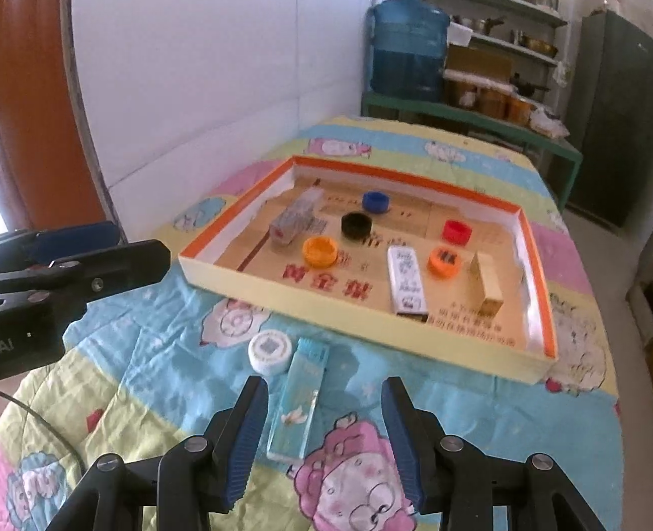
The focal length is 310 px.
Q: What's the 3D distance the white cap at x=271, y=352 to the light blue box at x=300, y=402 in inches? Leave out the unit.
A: 1.6
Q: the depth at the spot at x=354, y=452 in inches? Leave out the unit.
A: 6.0
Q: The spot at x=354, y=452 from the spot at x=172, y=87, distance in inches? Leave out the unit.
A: 15.6
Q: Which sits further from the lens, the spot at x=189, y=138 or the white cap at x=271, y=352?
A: spot at x=189, y=138
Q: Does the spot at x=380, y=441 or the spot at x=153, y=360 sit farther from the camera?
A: spot at x=153, y=360
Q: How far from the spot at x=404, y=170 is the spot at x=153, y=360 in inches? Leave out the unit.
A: 16.1
